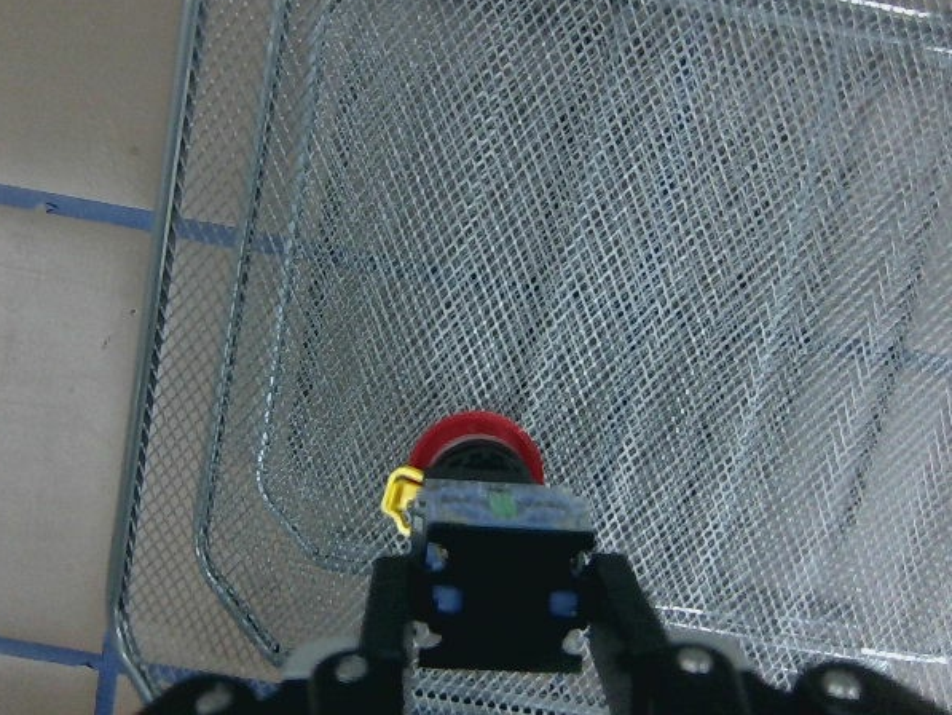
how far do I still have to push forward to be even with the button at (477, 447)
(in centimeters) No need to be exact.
4cm
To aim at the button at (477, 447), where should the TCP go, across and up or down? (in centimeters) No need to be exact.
left: 0cm, then up: 2cm
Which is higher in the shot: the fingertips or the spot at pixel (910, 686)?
the fingertips
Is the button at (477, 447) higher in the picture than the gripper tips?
yes
